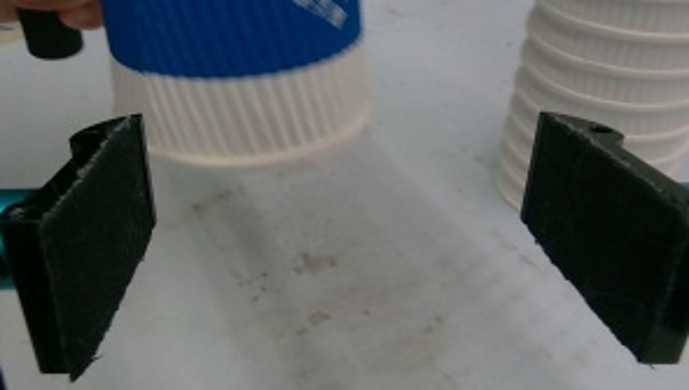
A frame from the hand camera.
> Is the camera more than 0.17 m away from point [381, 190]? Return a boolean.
True
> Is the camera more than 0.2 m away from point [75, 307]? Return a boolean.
False
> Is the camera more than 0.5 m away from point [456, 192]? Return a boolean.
False
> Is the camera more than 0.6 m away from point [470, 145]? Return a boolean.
False
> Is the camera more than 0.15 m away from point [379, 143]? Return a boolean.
True
